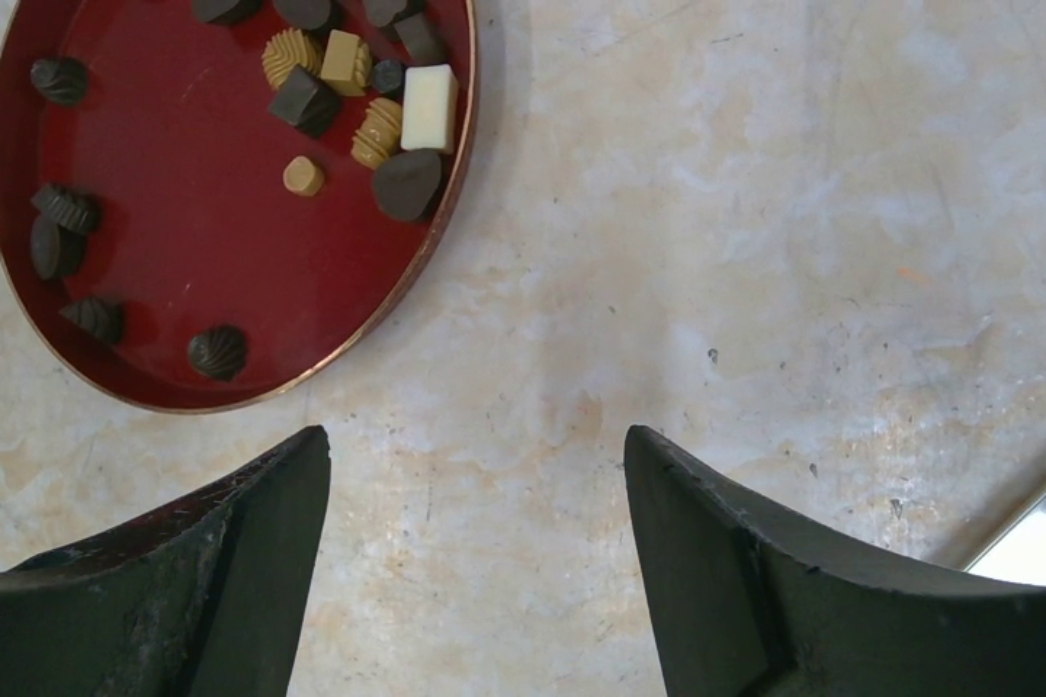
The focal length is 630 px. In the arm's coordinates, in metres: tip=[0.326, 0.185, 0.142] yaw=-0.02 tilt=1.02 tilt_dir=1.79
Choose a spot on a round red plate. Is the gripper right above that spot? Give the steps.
Round red plate: at (218, 250)
Where the gripper would land: (586, 431)
Gap right in the image ≈ -0.192 m
Gap up in the image ≈ 0.092 m
Image right, in the arm's axes = (cos(yaw), sin(yaw)) = (cos(-0.02), sin(-0.02)) = (1.000, -0.020)
Image up, in the arm's axes = (-sin(yaw), cos(yaw)) = (0.020, 1.000)
Move = gap right × image right + gap up × image up = -0.192 × (1.000, -0.020) + 0.092 × (0.020, 1.000) = (-0.190, 0.096) m
Target = tip + move = (0.326, 0.185) + (-0.190, 0.096) = (0.136, 0.281) m
Distance to move = √((-0.190)² + 0.096²) = 0.213 m
Lined up (within 0.02 m)? 0.213 ≥ 0.02, so no
